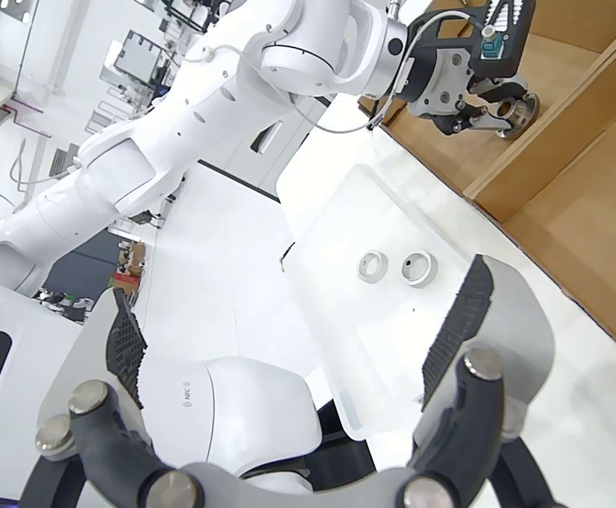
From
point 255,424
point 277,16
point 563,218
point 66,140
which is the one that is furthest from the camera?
point 66,140

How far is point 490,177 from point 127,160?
40.4 cm

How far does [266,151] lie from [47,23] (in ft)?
18.89

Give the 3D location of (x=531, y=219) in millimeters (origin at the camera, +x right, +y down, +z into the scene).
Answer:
(234, -37, 358)

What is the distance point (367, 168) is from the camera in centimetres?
46.9

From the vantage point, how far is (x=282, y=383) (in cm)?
57.0

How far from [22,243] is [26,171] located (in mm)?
6515

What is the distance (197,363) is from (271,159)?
2.423 ft

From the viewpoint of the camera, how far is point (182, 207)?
4.56 metres

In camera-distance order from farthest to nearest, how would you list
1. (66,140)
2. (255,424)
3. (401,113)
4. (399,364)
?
(66,140) > (401,113) > (255,424) > (399,364)

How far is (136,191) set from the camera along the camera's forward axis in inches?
16.25

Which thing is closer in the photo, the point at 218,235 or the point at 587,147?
the point at 587,147

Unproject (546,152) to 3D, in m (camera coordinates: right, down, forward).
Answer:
(0.233, -0.100, 0.331)

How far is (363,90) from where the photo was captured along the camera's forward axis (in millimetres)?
351

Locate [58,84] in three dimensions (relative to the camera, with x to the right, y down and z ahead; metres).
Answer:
(-3.847, -2.605, 5.076)

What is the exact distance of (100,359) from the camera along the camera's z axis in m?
0.09

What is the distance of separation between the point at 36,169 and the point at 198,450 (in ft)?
22.02

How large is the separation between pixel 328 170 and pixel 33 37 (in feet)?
20.80

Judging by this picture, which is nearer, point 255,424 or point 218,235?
point 255,424

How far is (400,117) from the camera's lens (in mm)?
586

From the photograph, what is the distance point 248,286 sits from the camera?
2489mm

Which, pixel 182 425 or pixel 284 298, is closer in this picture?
pixel 182 425

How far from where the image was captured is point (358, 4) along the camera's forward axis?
333 mm
